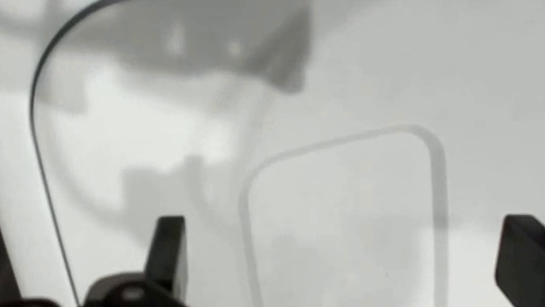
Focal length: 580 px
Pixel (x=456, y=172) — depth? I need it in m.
0.295m.
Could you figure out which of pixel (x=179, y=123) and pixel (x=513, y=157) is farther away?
Pixel (x=513, y=157).
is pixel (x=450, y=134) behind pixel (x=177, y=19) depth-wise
Yes.
